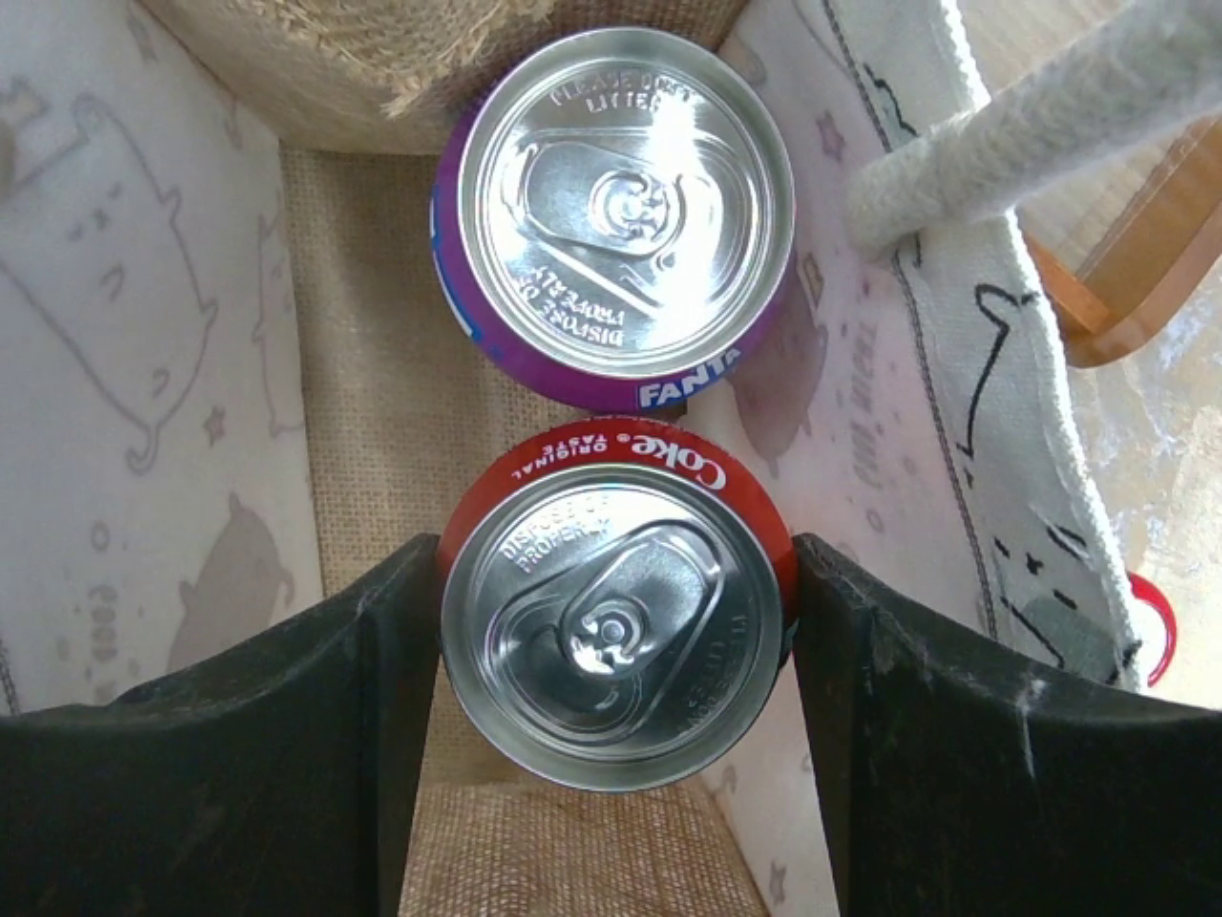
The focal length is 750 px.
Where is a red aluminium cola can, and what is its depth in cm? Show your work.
Location: (621, 564)
Endpoints: (617, 417), (617, 789)
Span in the image = 789 − 417 = 372 px
Actual span ≈ 6.1 cm
Distance from the camera = focal length × actual span ÷ span in the image = 750 × 6.1 ÷ 372 = 12.3 cm
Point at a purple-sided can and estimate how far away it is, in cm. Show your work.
Location: (613, 195)
Endpoints: (487, 353), (750, 90)
Span in the image = √((750 − 487)² + (353 − 90)²) = 372 px
Actual span ≈ 6.0 cm
Distance from the camera = focal length × actual span ÷ span in the image = 750 × 6.0 ÷ 372 = 12.1 cm
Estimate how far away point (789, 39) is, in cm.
11.4
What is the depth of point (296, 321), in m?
0.22
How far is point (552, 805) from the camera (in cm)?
19.2
